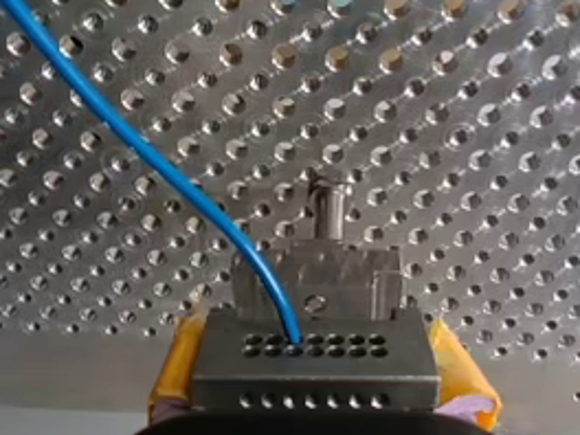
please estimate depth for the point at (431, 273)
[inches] Roughly 12.0 in from the viewpoint.
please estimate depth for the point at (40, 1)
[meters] The point at (40, 1) sits about 0.247 m away.
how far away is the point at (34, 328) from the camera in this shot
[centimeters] That's 34.8 cm.
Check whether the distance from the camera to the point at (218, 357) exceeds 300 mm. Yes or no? No.
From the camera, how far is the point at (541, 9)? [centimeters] Estimated at 23.4 cm.
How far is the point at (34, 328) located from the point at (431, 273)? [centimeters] Roughly 20.7 cm.
